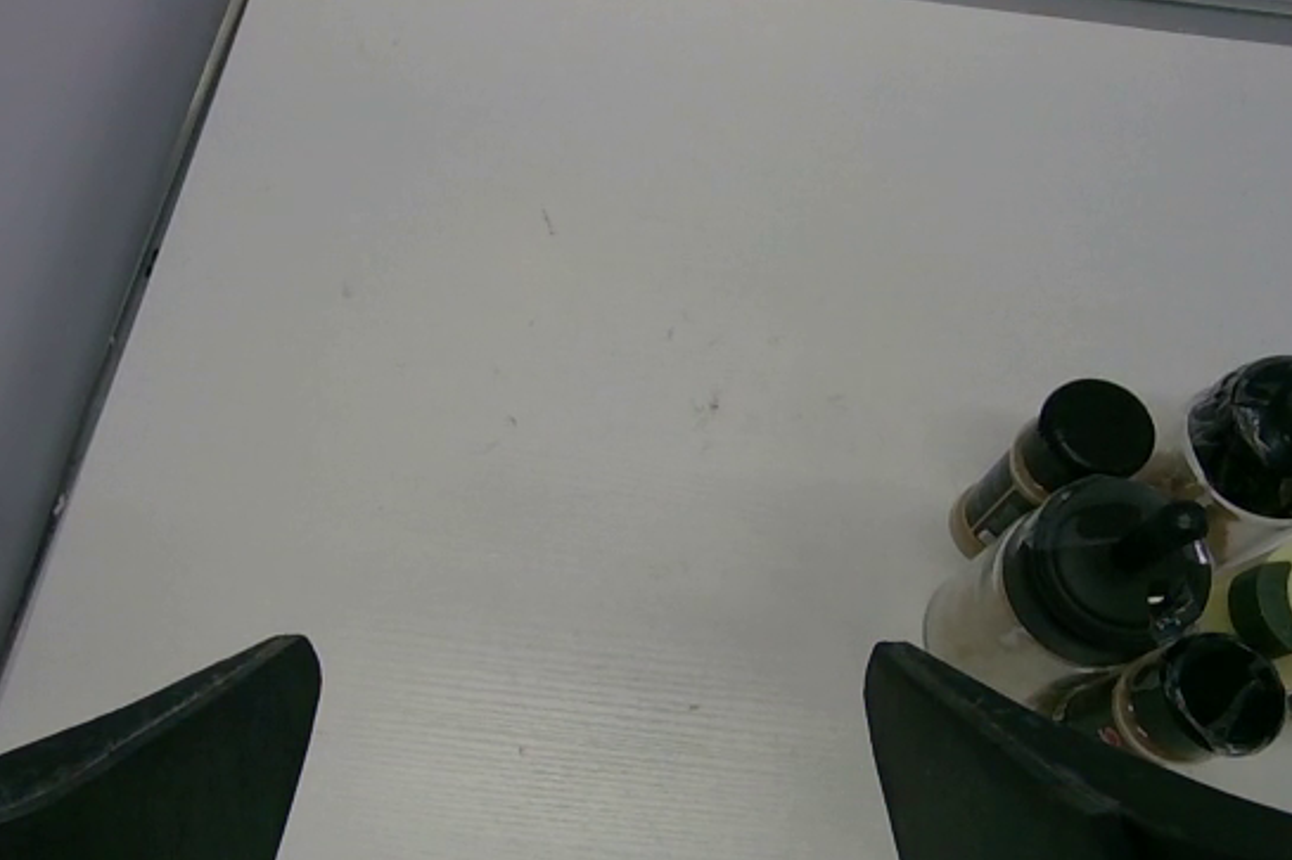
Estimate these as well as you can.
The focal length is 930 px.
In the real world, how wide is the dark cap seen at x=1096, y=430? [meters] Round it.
about 0.04m

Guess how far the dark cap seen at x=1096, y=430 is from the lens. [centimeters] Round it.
about 33cm

